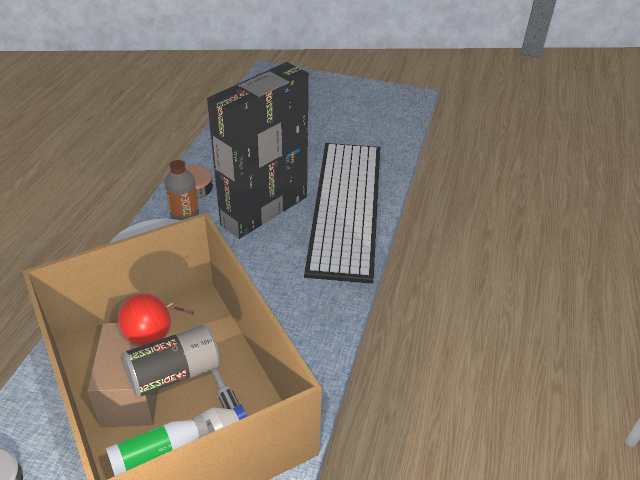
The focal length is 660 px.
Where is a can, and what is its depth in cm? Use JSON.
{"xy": [171, 360], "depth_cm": 90.6}
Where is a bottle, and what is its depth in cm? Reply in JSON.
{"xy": [181, 192], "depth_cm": 129.8}
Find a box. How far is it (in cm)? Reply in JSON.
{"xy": [260, 147], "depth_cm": 122.4}
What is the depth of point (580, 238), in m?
2.33
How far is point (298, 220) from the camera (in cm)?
136.4
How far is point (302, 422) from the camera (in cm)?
89.1
